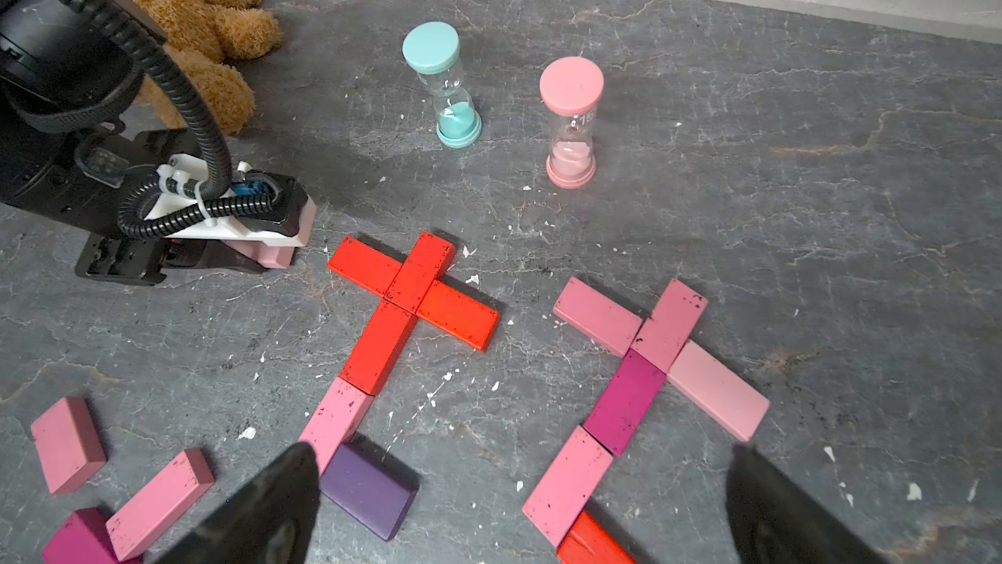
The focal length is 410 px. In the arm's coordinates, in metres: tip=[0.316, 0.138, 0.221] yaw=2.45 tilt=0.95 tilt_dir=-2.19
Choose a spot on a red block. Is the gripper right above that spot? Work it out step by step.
Red block: pixel (371, 361)
Spot straight below the gripper: (556, 461)
Gap right in the picture ≈ -0.134 m
Gap up in the picture ≈ 0.059 m
Picture right, in the arm's axes = (cos(yaw), sin(yaw)) = (cos(2.45), sin(2.45)) = (-0.770, 0.638)
Picture up, in the arm's axes = (-sin(yaw), cos(yaw)) = (-0.638, -0.770)
Move = gap right * picture right + gap up * picture up = -0.134 * (-0.770, 0.638) + 0.059 * (-0.638, -0.770) = (0.066, -0.131) m
Target = tip + move = (0.316, 0.138) + (0.066, -0.131) = (0.382, 0.007) m
Length of the move = sqrt(0.066^2 + (-0.131)^2) = 0.147 m
Lined up (within 0.02 m)? 0.147 >= 0.02, so no
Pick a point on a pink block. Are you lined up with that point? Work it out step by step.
Pink block: pixel (167, 497)
Spot straight below the gripper: (556, 461)
Gap right in the picture ≈ -0.267 m
Gap up in the picture ≈ -0.025 m
Picture right, in the arm's axes = (cos(yaw), sin(yaw)) = (cos(2.45), sin(2.45)) = (-0.770, 0.638)
Picture up, in the arm's axes = (-sin(yaw), cos(yaw)) = (-0.638, -0.770)
Move = gap right * picture right + gap up * picture up = -0.267 * (-0.770, 0.638) + (-0.025) * (-0.638, -0.770) = (0.222, -0.151) m
Target = tip + move = (0.316, 0.138) + (0.222, -0.151) = (0.538, -0.013) m
Length of the move = sqrt(0.222^2 + (-0.151)^2) = 0.268 m
Lined up (within 0.02 m)? 0.268 >= 0.02, so no
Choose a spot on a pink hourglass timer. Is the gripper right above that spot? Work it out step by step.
Pink hourglass timer: pixel (571, 78)
Spot straight below the gripper: (556, 461)
Gap right in the picture ≈ 0.018 m
Gap up in the picture ≈ 0.219 m
Picture right, in the arm's axes = (cos(yaw), sin(yaw)) = (cos(2.45), sin(2.45)) = (-0.770, 0.638)
Picture up, in the arm's axes = (-sin(yaw), cos(yaw)) = (-0.638, -0.770)
Move = gap right * picture right + gap up * picture up = 0.018 * (-0.770, 0.638) + 0.219 * (-0.638, -0.770) = (-0.154, -0.157) m
Target = tip + move = (0.316, 0.138) + (-0.154, -0.157) = (0.162, -0.019) m
Length of the move = sqrt((-0.154)^2 + (-0.157)^2) = 0.220 m
Lined up (within 0.02 m)? 0.220 >= 0.02, so no
